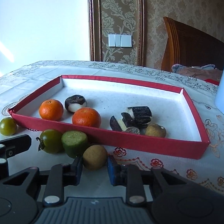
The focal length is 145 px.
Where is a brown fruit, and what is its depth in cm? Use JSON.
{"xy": [94, 159], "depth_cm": 13.7}
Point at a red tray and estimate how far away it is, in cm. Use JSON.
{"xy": [137, 142], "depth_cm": 17.8}
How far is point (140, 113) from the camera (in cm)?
20.8
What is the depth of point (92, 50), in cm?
86.7
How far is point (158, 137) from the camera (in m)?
0.164
